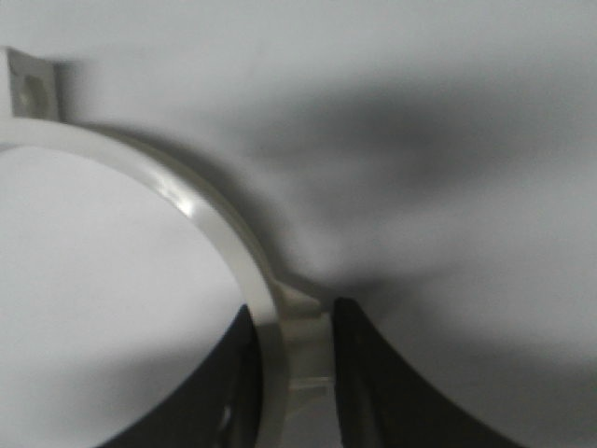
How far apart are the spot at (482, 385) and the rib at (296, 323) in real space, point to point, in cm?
6.2 cm
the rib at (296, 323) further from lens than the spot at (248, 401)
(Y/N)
Y
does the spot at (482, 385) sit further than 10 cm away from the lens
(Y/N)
Y
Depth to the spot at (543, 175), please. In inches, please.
5.0 in
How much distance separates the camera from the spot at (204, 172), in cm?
12.2 cm
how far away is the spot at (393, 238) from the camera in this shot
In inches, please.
5.0 in
